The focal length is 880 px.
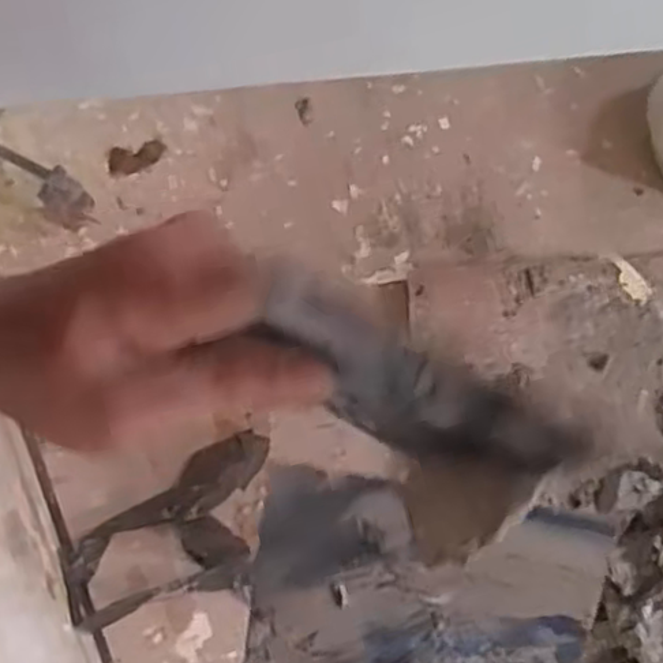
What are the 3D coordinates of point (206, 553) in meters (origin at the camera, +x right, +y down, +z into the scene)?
(-0.105, 0.191, 0.749)

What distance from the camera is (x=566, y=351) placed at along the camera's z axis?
0.784 m

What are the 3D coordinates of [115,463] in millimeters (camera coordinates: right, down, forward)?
(-188, 118, 782)

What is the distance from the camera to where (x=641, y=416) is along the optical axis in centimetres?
74.7

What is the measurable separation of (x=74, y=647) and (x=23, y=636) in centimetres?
7.6

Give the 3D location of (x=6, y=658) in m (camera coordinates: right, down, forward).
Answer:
(-0.219, 0.222, 0.598)

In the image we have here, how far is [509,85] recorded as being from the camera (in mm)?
844

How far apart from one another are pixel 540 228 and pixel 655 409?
0.202m

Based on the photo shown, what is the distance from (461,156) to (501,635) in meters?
0.596

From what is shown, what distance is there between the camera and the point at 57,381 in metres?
0.266

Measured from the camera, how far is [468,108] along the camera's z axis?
849mm

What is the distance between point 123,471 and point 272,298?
1.854 ft

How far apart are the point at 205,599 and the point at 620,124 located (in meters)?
0.583

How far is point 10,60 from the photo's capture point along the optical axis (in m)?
0.496

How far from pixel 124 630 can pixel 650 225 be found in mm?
601

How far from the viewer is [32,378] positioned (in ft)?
0.885

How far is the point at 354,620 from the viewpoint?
0.343 meters

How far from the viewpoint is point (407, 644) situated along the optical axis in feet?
1.099
